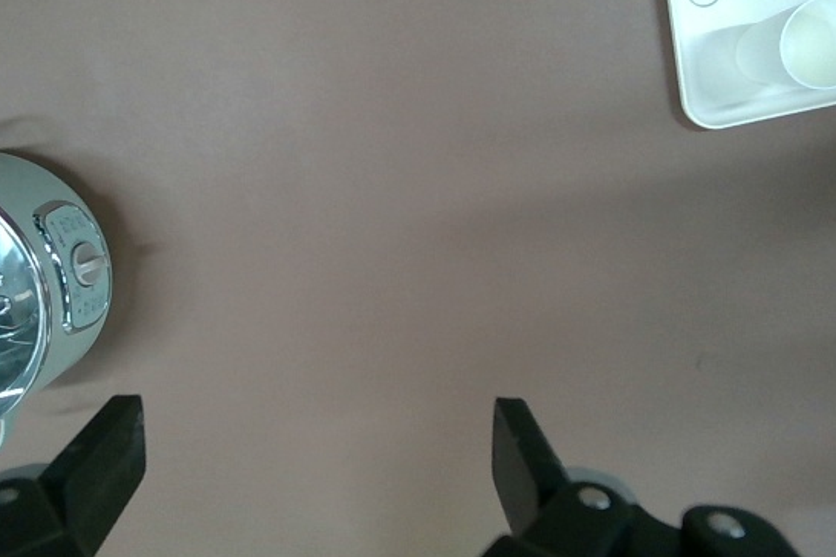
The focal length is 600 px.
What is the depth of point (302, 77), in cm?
59.0
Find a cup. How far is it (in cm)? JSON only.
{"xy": [790, 49], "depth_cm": 48.7}
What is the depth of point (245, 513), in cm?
66.7
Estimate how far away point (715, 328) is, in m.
0.611
